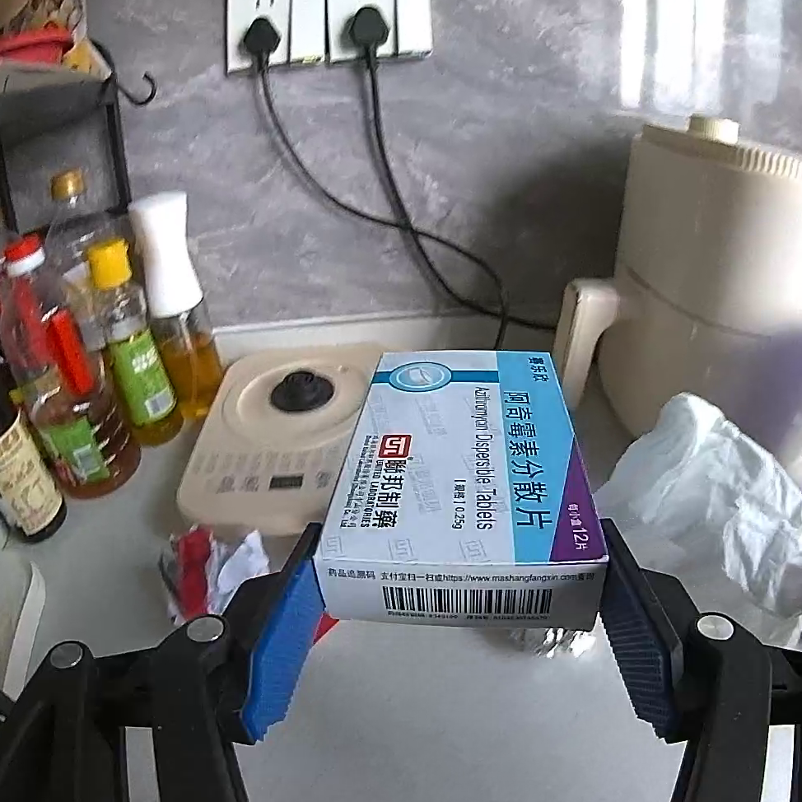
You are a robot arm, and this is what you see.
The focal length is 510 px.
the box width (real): 2.4 inches
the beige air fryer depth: 10.5 inches
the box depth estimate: 4.4 inches
